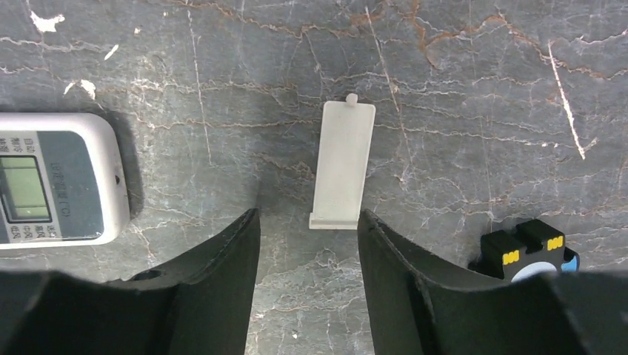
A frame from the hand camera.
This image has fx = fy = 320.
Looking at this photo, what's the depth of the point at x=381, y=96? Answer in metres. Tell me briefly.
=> I'd say 0.14 metres.
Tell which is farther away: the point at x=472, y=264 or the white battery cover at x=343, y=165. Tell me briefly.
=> The point at x=472, y=264 is deeper.
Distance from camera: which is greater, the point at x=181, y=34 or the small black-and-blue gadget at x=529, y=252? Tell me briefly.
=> That would be the small black-and-blue gadget at x=529, y=252.
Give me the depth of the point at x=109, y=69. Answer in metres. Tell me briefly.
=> Approximately 0.13 metres.
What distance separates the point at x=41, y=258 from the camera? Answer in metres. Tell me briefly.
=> The camera is 0.15 metres from the point at x=41, y=258.
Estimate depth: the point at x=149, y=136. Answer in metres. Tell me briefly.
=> The camera is 0.14 metres from the point at x=149, y=136.
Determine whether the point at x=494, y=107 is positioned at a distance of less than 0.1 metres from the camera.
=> No.
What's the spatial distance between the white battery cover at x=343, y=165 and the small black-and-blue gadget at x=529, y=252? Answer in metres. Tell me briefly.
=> They're about 0.11 metres apart.
